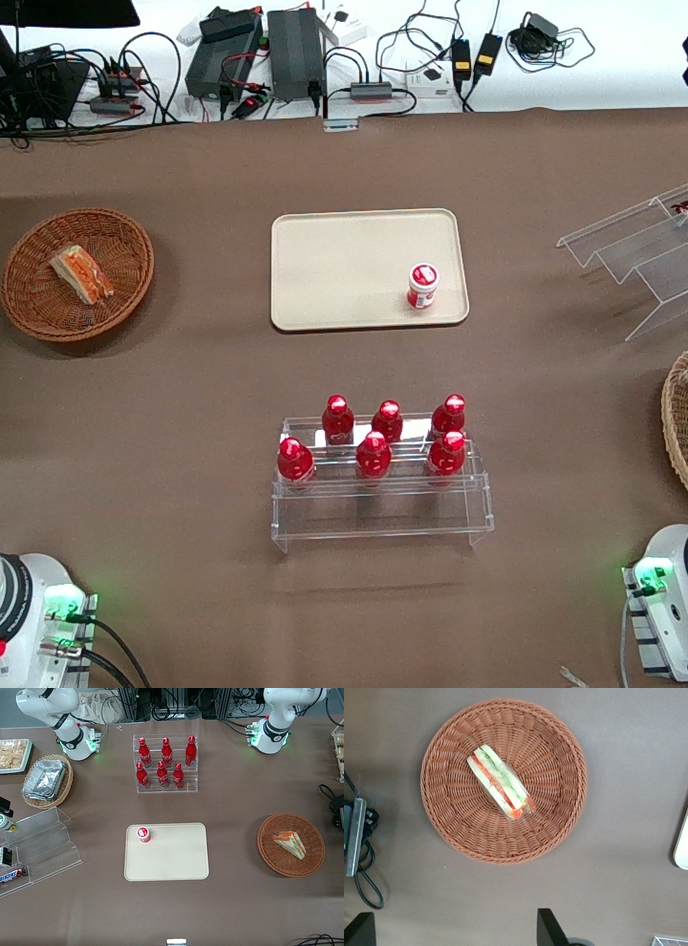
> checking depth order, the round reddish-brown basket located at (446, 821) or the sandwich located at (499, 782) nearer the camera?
The sandwich
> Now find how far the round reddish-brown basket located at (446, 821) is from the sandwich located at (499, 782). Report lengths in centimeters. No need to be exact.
Approximately 15 centimetres
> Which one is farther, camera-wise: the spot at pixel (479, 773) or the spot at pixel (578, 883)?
The spot at pixel (578, 883)
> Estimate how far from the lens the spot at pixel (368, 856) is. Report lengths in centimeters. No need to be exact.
Approximately 57 centimetres
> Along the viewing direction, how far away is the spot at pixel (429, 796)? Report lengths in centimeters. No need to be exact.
Approximately 49 centimetres
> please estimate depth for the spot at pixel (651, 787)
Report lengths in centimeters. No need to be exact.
Approximately 56 centimetres
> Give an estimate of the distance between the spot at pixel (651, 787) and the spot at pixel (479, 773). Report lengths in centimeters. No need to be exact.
Approximately 34 centimetres
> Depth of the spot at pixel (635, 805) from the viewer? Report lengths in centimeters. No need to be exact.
Approximately 57 centimetres
